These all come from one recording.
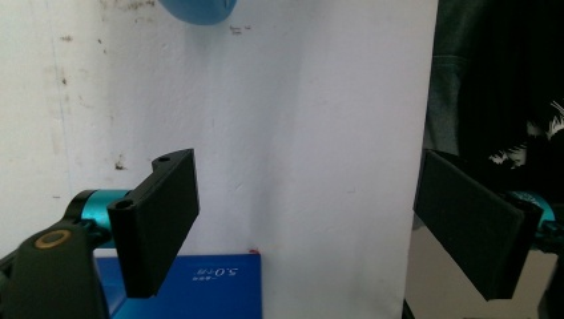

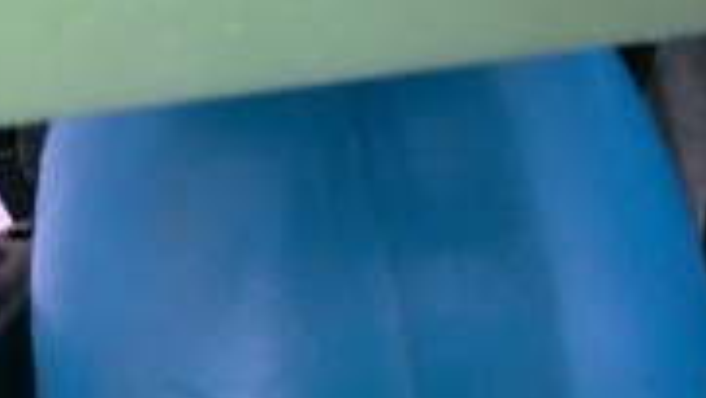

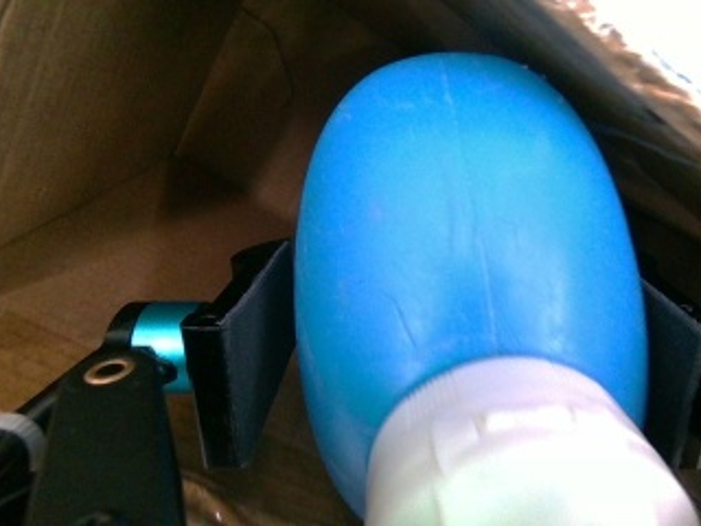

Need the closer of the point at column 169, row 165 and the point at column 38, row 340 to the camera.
point at column 38, row 340
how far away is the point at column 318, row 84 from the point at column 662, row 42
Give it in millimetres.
154
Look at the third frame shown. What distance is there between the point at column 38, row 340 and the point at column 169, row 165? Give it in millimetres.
120
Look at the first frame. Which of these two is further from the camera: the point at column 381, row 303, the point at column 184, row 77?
point at column 381, row 303
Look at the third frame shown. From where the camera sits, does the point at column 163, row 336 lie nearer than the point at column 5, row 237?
yes
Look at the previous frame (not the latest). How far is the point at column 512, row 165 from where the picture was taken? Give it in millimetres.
68
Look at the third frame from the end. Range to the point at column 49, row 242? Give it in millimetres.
63
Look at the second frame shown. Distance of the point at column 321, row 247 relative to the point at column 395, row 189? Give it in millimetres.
7
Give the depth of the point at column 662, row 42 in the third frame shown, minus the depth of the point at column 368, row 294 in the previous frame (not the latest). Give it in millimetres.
134
